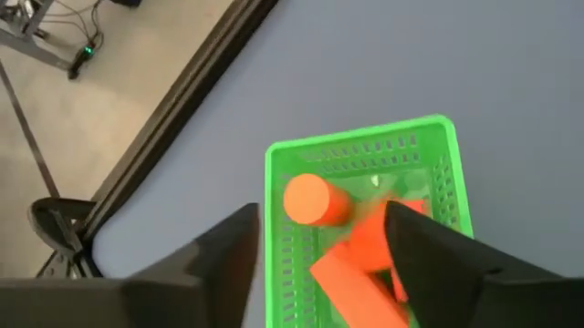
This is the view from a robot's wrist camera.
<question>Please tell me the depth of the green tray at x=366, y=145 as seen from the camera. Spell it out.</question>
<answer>nineteen centimetres</answer>
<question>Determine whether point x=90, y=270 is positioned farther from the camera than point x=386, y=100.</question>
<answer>yes</answer>
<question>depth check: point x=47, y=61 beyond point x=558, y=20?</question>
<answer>yes</answer>
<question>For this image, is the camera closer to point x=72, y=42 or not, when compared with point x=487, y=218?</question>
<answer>no</answer>
